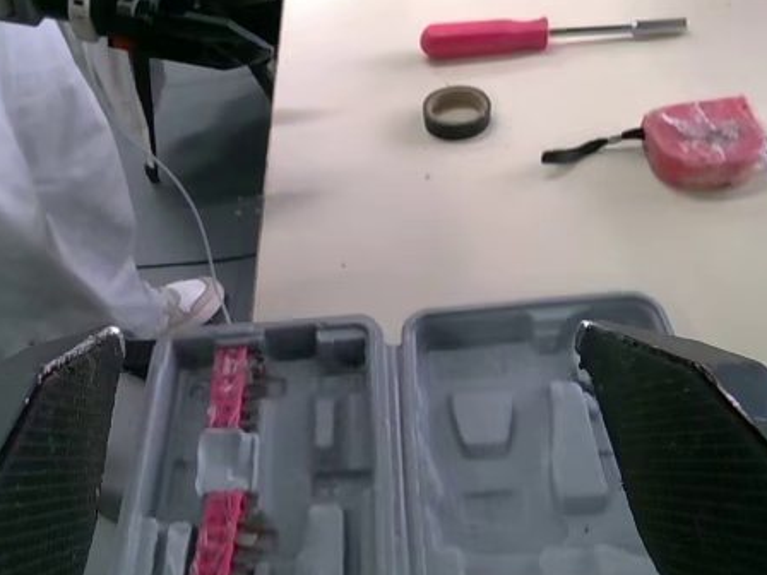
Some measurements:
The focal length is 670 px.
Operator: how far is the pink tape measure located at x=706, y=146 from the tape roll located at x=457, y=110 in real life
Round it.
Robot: Estimated: 0.15 metres.
